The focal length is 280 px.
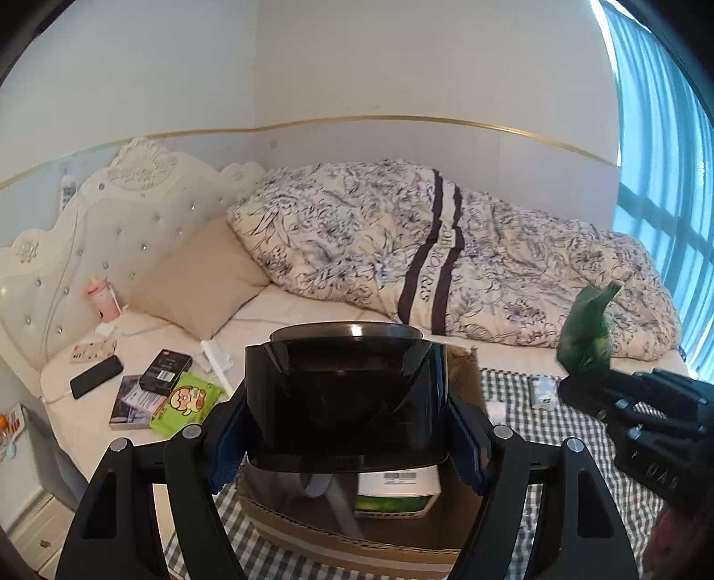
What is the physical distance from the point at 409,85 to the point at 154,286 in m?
1.357

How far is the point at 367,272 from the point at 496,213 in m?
0.614

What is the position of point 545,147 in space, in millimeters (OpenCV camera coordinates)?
(930, -739, 867)

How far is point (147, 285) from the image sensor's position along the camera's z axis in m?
0.676

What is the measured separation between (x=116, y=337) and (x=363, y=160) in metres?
1.284

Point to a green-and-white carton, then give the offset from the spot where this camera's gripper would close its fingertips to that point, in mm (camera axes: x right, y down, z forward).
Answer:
(395, 490), offset (52, 158, 109)

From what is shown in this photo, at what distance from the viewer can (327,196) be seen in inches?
32.27

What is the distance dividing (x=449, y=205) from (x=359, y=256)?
0.386 m

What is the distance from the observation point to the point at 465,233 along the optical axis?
33.80 inches

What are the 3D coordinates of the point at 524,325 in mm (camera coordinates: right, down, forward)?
(413, 45, 542)

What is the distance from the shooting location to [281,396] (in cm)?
8.0

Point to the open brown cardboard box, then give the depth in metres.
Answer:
(357, 531), 0.247 metres

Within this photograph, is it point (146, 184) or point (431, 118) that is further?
point (431, 118)

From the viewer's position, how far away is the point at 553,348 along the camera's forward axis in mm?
535

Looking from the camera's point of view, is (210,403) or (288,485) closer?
(288,485)

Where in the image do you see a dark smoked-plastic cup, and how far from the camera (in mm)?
(345,397), 80 mm

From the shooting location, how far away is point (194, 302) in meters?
0.627

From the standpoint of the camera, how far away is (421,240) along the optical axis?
807 millimetres

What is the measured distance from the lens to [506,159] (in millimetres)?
980

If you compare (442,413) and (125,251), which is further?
(125,251)
